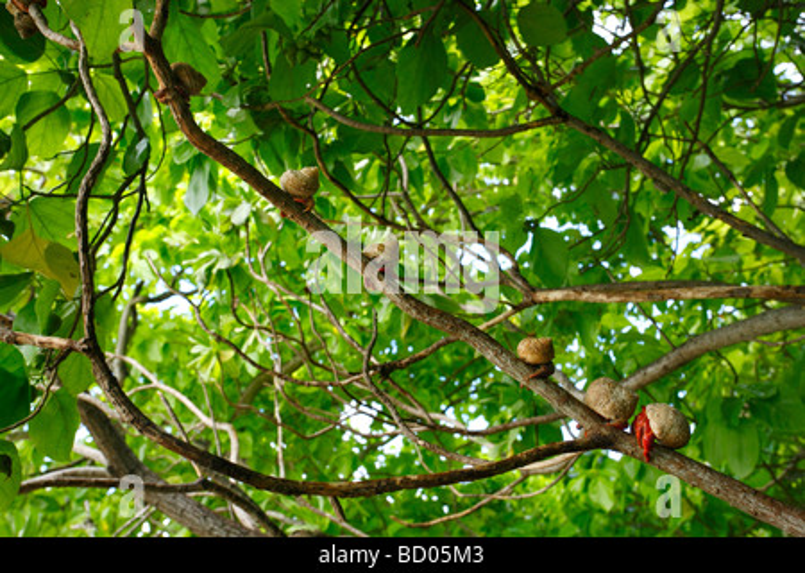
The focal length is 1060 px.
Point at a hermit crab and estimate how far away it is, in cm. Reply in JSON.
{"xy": [660, 428], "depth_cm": 99.0}
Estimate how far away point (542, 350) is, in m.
1.047
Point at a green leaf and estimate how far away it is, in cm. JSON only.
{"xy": [421, 70], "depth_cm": 144.7}
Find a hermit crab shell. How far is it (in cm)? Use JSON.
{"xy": [610, 400], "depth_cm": 103.3}
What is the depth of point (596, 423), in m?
1.014
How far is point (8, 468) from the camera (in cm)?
112.1
